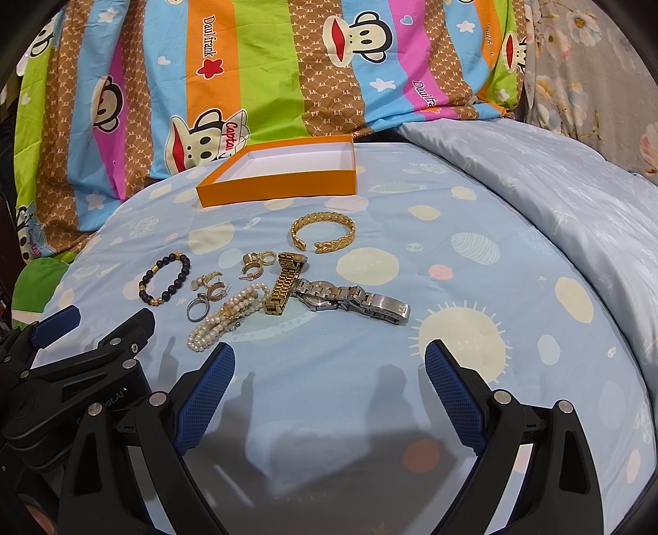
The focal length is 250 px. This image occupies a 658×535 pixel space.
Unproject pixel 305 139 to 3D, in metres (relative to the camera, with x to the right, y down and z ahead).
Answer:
(-0.047, -0.257, 0.428)

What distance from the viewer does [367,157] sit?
0.399 meters

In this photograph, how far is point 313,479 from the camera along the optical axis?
0.313 ft

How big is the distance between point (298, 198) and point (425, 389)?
0.810 ft

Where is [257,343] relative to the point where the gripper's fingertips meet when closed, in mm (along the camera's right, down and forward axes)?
(-48, 6, 26)

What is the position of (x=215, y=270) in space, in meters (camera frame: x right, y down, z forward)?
(-0.102, -0.006, 0.210)

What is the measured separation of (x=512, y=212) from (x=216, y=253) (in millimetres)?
340

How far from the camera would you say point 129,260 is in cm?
23.8

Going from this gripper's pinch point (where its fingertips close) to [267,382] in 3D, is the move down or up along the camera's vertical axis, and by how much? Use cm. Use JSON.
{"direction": "down", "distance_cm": 2.5}

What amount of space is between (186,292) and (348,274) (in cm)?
13.9

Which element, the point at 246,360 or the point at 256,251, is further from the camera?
the point at 256,251

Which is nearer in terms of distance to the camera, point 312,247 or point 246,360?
point 246,360

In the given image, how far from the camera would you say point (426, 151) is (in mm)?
431

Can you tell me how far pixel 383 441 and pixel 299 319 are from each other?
3.69 inches

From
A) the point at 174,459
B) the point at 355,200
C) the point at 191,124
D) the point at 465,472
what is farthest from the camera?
the point at 191,124

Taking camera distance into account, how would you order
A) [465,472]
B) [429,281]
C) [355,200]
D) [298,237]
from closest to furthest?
[465,472] → [429,281] → [298,237] → [355,200]

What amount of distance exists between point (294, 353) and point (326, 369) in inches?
0.88

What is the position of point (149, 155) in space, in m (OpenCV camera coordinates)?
(-0.461, -0.308, 0.470)

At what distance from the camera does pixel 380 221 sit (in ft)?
0.804

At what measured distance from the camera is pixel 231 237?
0.241 metres

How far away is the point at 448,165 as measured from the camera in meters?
0.369

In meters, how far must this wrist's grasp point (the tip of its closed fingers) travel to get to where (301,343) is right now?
0.031

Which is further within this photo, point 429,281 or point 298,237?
point 298,237

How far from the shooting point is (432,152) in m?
0.424

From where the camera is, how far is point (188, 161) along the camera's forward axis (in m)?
0.476

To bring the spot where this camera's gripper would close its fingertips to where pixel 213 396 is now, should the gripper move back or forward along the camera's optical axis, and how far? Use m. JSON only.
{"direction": "back", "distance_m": 0.043}
